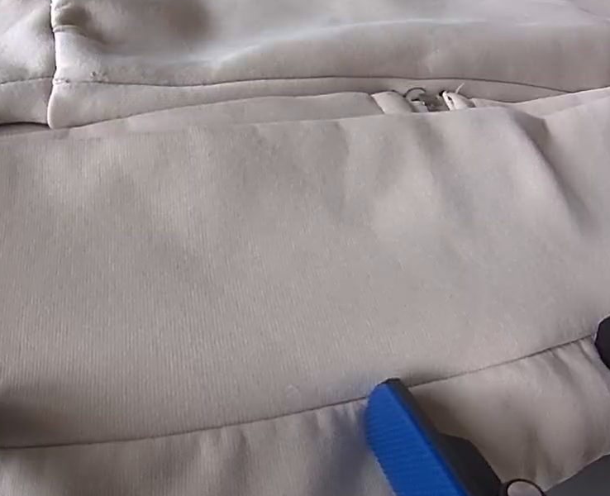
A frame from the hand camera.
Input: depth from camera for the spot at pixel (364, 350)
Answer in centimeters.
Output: Approximately 12.2 cm.
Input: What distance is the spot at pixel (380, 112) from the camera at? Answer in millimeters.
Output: Its depth is about 165 mm.
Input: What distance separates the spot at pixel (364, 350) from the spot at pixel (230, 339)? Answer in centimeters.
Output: About 3.3 cm.
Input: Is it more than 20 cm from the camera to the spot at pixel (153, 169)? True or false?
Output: false
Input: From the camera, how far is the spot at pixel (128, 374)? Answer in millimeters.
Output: 109 mm or so.
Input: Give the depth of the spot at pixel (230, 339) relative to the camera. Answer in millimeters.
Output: About 118 mm.
